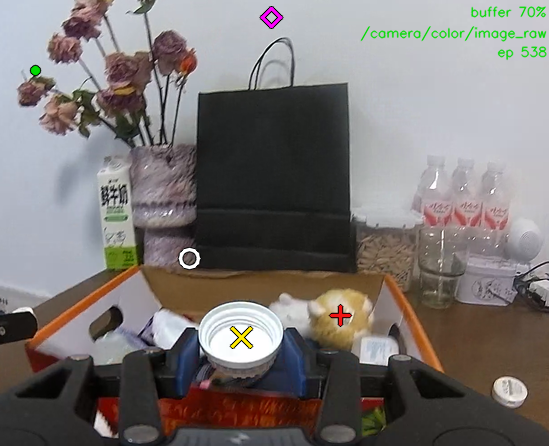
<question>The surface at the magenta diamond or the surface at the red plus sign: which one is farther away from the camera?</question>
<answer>The surface at the magenta diamond</answer>
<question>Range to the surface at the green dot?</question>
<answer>~0.716 m</answer>
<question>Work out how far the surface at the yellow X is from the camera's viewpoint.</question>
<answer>~0.144 m</answer>
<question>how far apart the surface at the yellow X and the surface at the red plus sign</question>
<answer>~0.159 m</answer>
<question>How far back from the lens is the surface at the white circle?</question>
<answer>~0.620 m</answer>
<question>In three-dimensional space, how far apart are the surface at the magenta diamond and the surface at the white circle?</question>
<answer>~0.513 m</answer>
